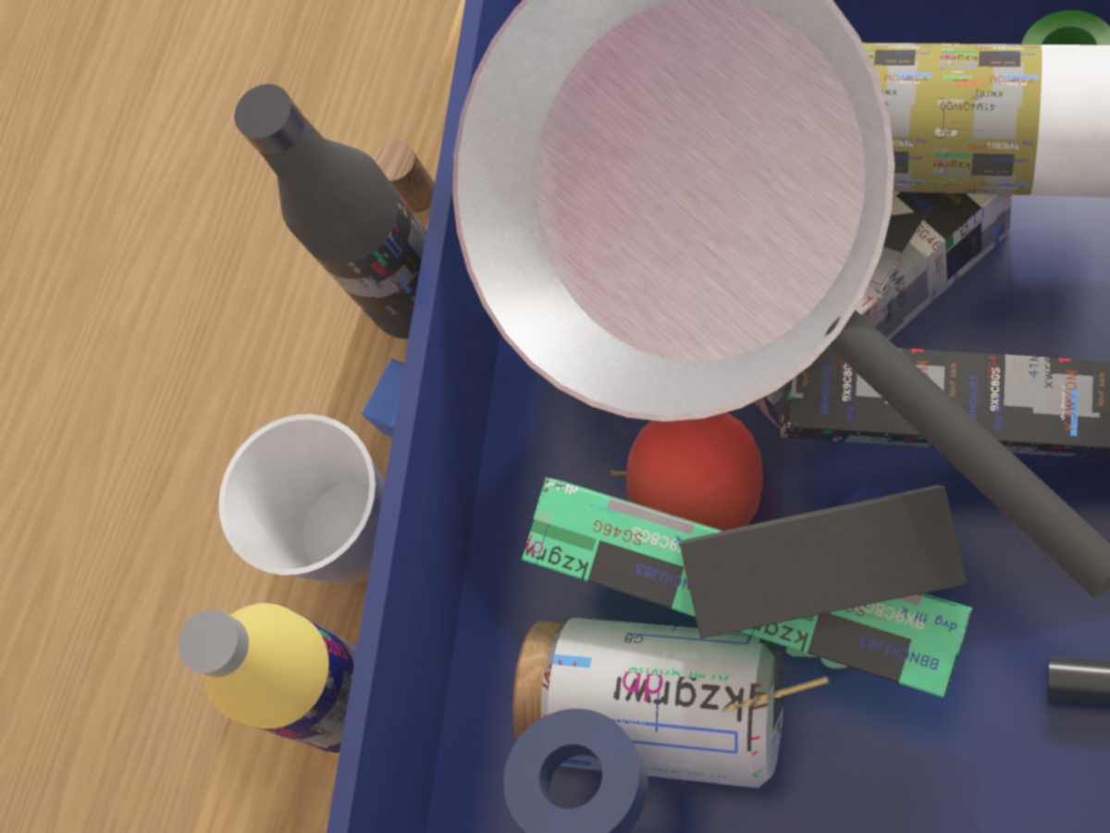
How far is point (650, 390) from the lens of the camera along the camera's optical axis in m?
0.821

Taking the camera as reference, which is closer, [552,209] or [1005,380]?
[1005,380]

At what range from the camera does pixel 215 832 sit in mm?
913

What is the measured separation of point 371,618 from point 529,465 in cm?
17.0

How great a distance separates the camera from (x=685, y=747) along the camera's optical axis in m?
0.793

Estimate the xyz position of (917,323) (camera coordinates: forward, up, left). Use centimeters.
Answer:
(90.6, 5.3, -20.6)

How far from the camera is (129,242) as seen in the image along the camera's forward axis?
2170 mm

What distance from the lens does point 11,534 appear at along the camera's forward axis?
2.067 metres

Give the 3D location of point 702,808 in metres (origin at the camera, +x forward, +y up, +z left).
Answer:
(0.848, -0.208, -0.078)

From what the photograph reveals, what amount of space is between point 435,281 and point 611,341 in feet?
0.328

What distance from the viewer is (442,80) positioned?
1041 mm

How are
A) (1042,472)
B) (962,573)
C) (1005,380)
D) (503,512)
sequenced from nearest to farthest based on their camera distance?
1. (962,573)
2. (1005,380)
3. (1042,472)
4. (503,512)

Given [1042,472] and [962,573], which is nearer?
[962,573]

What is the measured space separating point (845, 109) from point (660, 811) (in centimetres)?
37.8

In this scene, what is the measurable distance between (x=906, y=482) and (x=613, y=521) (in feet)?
0.592

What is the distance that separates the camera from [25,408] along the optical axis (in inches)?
83.65

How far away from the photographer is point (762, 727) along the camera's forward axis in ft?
2.573

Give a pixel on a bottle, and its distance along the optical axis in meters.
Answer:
[273,671], 0.771 meters
